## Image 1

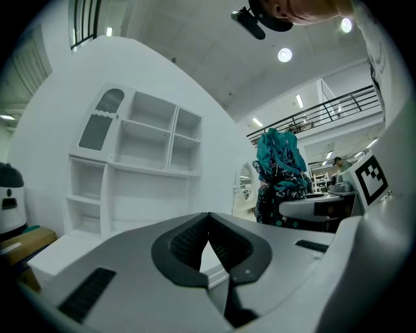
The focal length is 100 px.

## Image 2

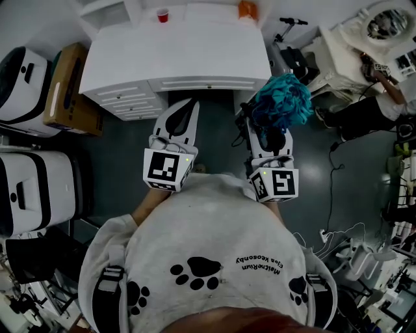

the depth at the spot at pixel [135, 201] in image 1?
Somewhere near 0.71 metres.

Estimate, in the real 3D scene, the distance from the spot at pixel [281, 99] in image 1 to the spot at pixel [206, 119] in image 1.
That's roughly 4.93 metres.

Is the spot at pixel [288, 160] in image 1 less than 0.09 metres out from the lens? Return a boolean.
False

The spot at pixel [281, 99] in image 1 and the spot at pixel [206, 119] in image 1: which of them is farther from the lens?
The spot at pixel [281, 99] in image 1, by depth.

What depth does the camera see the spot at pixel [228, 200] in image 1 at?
Its depth is about 1.36 metres.

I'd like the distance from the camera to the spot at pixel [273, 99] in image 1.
About 3.49 metres from the camera.

